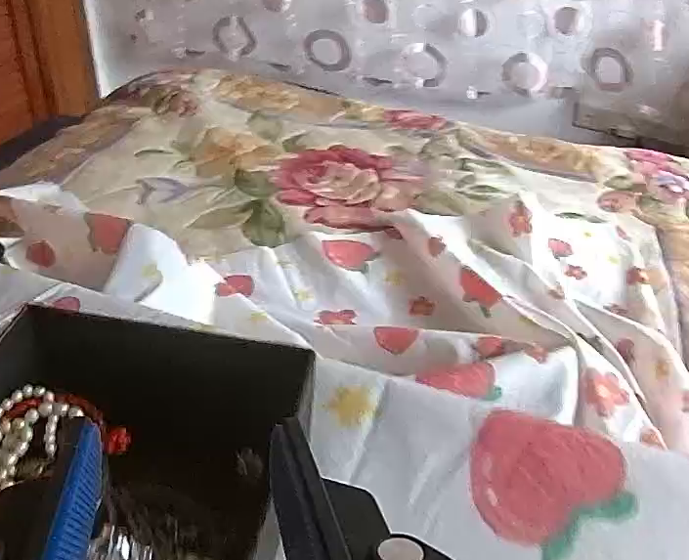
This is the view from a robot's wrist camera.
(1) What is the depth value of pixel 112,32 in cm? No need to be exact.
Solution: 201
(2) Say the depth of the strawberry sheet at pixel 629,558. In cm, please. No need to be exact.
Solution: 21
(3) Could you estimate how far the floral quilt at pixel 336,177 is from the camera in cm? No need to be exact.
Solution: 102
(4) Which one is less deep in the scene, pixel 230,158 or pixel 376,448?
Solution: pixel 376,448
